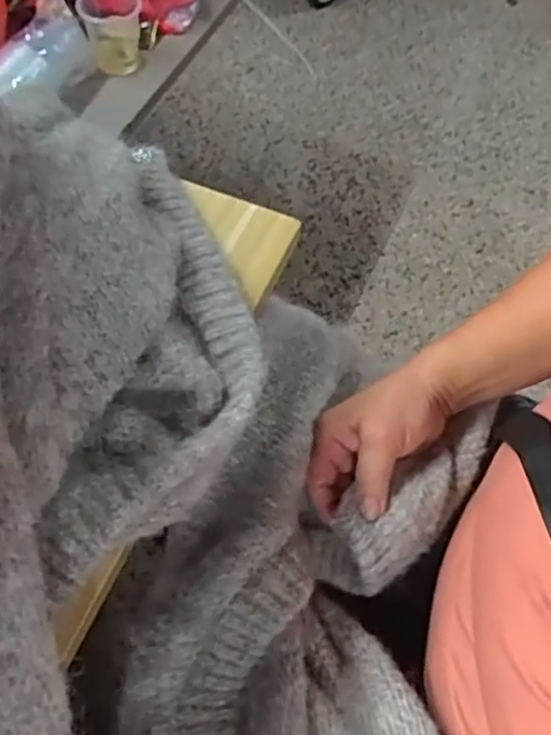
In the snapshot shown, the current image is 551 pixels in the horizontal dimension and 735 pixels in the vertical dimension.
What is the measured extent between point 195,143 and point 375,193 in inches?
15.51

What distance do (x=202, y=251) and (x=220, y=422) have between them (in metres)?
0.118

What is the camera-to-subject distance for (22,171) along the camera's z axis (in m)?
0.329

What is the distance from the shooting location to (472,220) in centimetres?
137.4

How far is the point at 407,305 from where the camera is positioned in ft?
4.150

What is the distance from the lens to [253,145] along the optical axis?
4.719 feet

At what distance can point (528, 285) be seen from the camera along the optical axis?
0.415 metres

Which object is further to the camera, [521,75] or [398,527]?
[521,75]

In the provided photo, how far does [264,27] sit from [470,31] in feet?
1.704

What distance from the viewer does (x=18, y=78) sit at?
0.675 m

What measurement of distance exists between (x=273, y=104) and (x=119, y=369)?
4.316ft

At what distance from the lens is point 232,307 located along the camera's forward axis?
0.375 meters

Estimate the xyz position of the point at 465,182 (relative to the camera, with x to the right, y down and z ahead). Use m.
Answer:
(0.406, -0.397, 1.435)

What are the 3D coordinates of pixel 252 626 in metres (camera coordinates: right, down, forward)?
(-0.012, 0.140, 0.373)

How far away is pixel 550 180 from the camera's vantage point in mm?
1434

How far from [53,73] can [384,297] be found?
73.8cm

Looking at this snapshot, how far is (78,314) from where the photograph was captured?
1.058 ft

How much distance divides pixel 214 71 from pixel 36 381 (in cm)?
137.9

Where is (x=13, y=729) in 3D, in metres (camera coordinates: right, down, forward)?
(-0.094, 0.129, 0.249)

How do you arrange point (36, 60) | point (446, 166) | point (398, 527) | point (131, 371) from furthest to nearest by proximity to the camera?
point (446, 166)
point (36, 60)
point (398, 527)
point (131, 371)

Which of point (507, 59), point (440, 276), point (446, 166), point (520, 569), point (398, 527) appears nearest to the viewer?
point (520, 569)

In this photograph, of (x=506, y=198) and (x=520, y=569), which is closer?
(x=520, y=569)

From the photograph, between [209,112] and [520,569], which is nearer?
[520,569]
